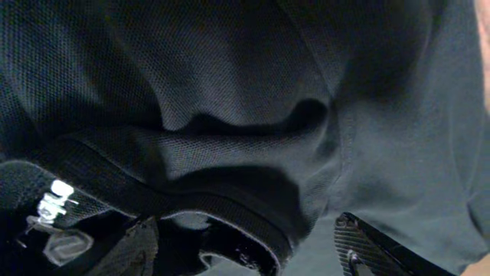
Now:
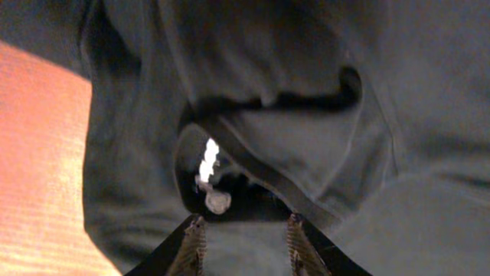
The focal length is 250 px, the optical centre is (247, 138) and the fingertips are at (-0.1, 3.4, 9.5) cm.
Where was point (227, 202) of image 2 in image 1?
[83, 246]
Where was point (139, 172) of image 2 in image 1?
out of view
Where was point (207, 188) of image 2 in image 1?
[52, 229]
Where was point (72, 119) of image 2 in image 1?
out of view
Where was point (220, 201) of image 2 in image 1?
[73, 245]
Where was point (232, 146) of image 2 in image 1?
[102, 178]
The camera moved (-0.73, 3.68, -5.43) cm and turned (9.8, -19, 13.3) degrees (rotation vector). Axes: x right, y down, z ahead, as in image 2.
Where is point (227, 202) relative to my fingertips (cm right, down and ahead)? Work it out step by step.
In image 1: (83, 246)
Lens distortion: small
Corrected for the turn = (83, 246) rotated by (-9.8, 19, -13.3) degrees = (204, 308)
Parallax in y = 308 - 202 = 106 px
Pixels from centre = 308 - 138 = 170 px
Depth = (focal length · move down - pixels from centre · move ahead) / parallax = (250 · 3.68 - 170 · (-5.43)) / 106 = (920 - (-923.1)) / 106 = 1843.1 / 106 = 17.4 cm
Right of the camera = (x - centre x) · depth / focal length = (227 - 247) · 17.4 / 250 = -1.4 cm
Down from the camera = (y - centre y) · depth / focal length = (202 - 138) · 17.4 / 250 = 4.5 cm
Offset = (right, down, depth) - fingertips = (-1.4, 4.5, 17.4) - (-0.1, 3.4, 9.5) = (-1.3, 1.1, 7.9) cm
Between the fingers? no
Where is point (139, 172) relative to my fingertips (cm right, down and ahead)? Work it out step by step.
In image 1: out of view, so can't triangulate
Depth ≈ 16.8 cm
Right of the camera = (x - centre x) · depth / focal length = (139 - 247) · 16.8 / 250 = -7.3 cm
Down from the camera = (y - centre y) · depth / focal length = (172 - 138) · 16.8 / 250 = 2.3 cm
Offset = (right, down, depth) - fingertips = (-7.3, 2.3, 16.8) - (-0.1, 3.4, 9.5) = (-7.2, -1.1, 7.3) cm
Between the fingers? no
